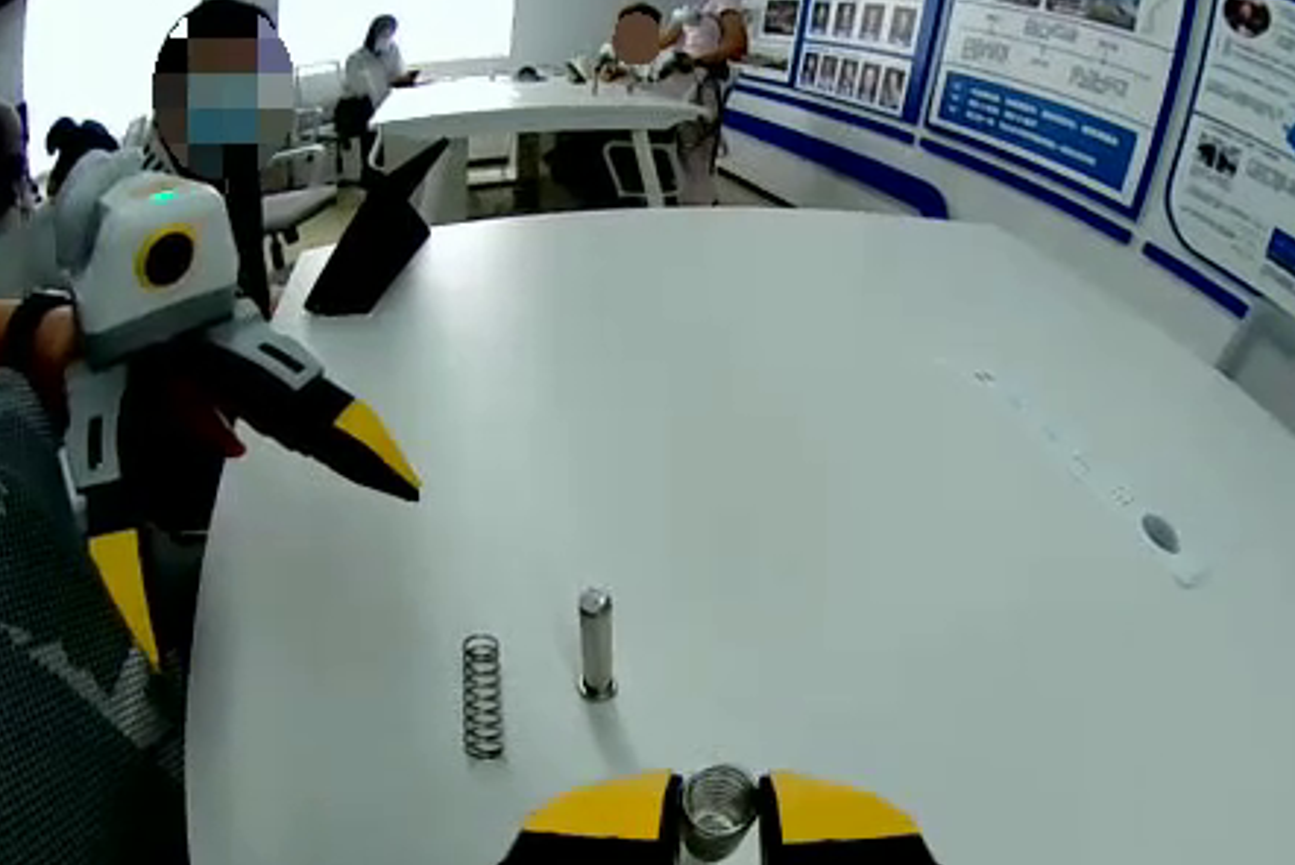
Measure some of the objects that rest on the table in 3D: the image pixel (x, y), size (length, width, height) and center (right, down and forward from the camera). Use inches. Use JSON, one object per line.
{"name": "silver metal pin", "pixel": [596, 605], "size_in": [0.5, 0.3, 2.3], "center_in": [-0.8, 3.2, 8.7]}

